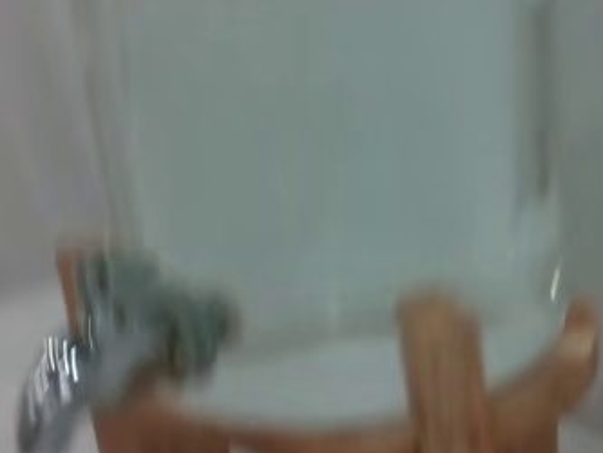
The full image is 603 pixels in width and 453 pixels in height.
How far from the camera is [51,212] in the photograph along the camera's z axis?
3.381ft

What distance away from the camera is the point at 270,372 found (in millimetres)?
333

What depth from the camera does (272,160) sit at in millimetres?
307

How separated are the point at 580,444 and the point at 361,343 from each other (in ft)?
0.741

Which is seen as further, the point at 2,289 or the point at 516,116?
the point at 2,289

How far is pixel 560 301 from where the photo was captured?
35.7 cm

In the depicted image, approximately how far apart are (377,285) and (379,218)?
0.065 feet

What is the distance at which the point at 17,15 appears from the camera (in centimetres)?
96.9

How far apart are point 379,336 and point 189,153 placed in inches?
2.98

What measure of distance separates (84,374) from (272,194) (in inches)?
2.90

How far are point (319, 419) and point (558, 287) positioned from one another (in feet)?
0.300

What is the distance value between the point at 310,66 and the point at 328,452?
4.38 inches

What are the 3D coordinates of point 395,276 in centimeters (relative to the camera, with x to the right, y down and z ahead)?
(2.7, 1.4, 31.2)

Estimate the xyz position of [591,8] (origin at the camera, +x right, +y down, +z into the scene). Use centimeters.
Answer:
(12.1, -9.2, 45.3)

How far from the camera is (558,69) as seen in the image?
1.564ft

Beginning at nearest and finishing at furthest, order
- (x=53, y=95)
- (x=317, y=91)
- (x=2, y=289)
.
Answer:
(x=317, y=91)
(x=53, y=95)
(x=2, y=289)

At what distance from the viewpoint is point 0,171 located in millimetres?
1109

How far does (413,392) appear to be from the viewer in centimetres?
30.5

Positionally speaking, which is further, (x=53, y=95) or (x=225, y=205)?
(x=53, y=95)

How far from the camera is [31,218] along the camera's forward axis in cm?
107.7

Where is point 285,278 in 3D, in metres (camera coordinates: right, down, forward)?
(-0.005, 0.015, 0.319)

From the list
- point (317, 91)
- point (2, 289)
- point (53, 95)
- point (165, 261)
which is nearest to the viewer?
point (317, 91)

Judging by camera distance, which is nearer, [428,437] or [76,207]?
[428,437]
